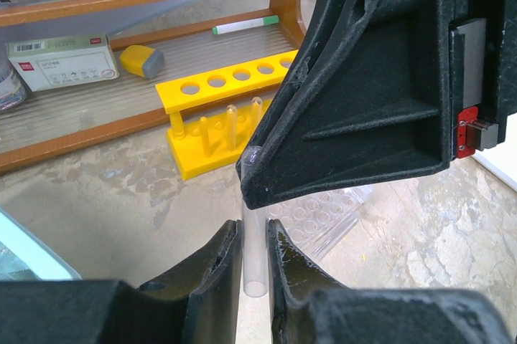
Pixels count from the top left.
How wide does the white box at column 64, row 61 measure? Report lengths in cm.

6.0 cm

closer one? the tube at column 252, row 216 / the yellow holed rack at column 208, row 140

the tube

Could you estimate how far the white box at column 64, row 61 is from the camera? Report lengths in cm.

38.9 cm

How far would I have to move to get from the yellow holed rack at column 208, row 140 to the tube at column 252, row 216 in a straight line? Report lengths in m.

0.239 m

